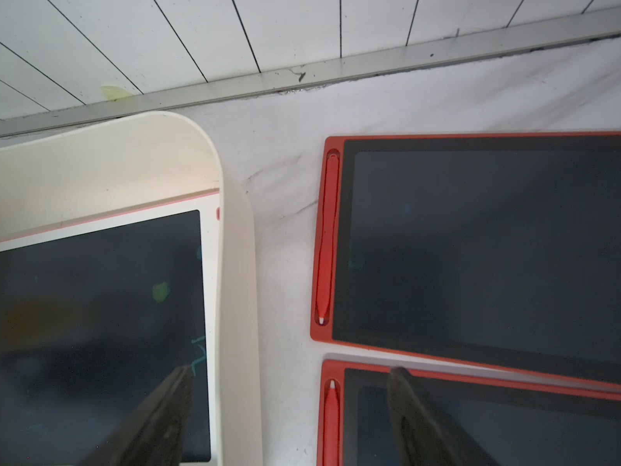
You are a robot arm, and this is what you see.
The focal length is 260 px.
Need depth of the red tablet at x=492, y=423 from the camera. Measure in m. Just the number.

0.160

Straight-line distance, pixel x=59, y=327 to the red tablet at x=492, y=423? Measure in m. Just the number.

0.309

In terms of distance from the camera, does pixel x=200, y=53 exceed pixel x=59, y=327?

yes

